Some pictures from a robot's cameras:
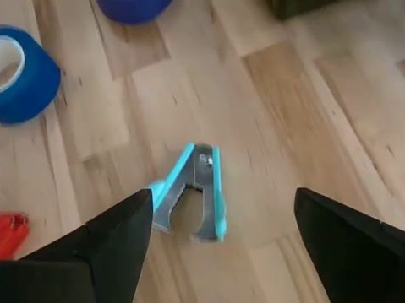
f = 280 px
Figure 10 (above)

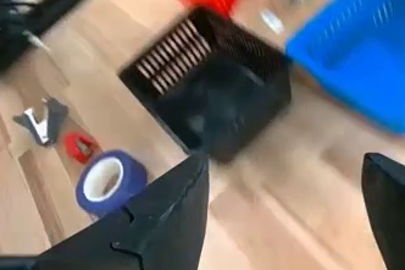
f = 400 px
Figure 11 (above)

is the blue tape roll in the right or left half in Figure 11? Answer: left
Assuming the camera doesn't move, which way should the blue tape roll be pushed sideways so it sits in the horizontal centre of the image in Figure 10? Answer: right
